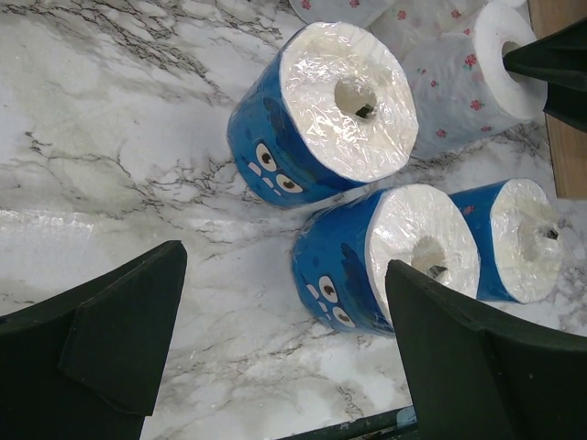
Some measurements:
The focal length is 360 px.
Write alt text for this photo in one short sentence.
Several wrapped paper rolls lie on a marble-patterned surface beneath black gripper fingers.
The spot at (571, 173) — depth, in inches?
22.5 inches
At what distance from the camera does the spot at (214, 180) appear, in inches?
11.2 inches
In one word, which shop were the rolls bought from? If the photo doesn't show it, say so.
Unknown
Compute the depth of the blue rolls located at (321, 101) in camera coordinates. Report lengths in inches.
8.6 inches
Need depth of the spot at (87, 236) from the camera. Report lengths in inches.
9.3 inches
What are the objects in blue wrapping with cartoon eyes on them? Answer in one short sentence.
They are wrapped rolls of paper that look like toilet paper.
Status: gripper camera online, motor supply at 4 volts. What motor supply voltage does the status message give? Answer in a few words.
4 volts
